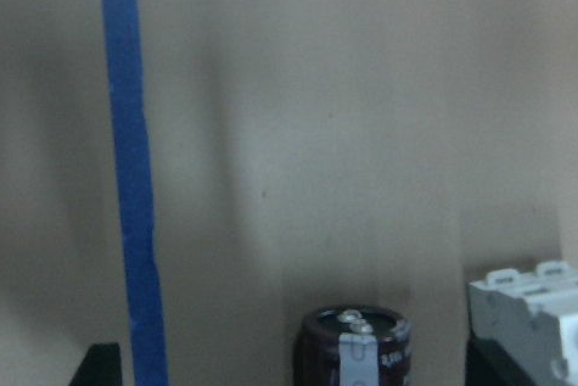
The end effector points straight at the capacitor after shifting 16 millimeters right and 7 millimeters up.
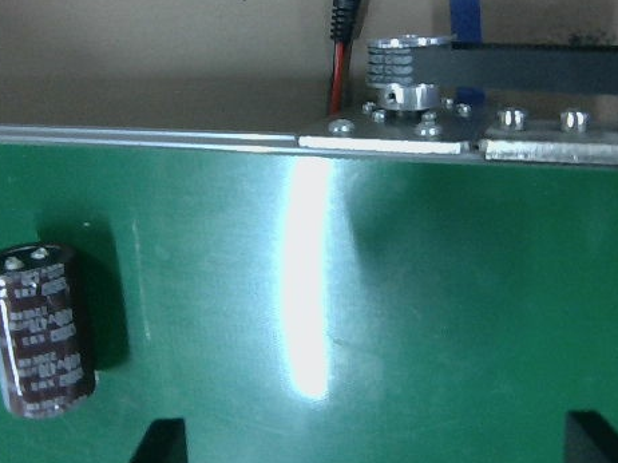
The end effector points straight at the capacitor after shifting 105 millimeters left and 19 millimeters up.
